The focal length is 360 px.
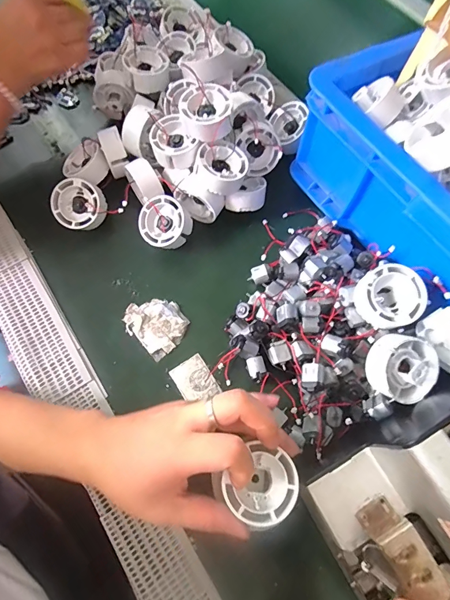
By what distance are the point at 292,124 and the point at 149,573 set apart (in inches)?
19.34

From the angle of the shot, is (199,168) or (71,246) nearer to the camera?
(199,168)

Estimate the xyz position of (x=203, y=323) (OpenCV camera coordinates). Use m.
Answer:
(-0.023, 0.025, 0.388)

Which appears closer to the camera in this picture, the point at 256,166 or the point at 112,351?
the point at 112,351

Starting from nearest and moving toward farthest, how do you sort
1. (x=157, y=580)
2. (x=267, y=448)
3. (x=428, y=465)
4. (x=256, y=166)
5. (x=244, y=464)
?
(x=428, y=465) < (x=244, y=464) < (x=267, y=448) < (x=157, y=580) < (x=256, y=166)

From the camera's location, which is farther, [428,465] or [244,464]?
[244,464]

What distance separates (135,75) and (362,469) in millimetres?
466

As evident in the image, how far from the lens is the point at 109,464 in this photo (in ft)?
0.815

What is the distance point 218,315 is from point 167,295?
0.063 m

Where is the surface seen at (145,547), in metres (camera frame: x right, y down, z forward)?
(-0.069, 0.215, 0.312)

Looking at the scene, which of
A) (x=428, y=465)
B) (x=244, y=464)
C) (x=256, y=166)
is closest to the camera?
(x=428, y=465)

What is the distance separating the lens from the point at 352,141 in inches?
12.99

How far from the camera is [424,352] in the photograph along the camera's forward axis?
0.312 m

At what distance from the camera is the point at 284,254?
0.393 m

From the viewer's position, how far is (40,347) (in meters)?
0.376

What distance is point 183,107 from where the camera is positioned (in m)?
0.367

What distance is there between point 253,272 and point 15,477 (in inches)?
13.97

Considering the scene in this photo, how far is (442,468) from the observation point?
0.204m

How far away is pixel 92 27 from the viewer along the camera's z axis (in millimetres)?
512

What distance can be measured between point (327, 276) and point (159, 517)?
0.830 ft

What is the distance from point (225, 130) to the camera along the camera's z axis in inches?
14.49

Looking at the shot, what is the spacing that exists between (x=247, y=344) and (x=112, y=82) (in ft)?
1.215

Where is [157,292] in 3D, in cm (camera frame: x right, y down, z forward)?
(-7.6, -0.9, 40.3)
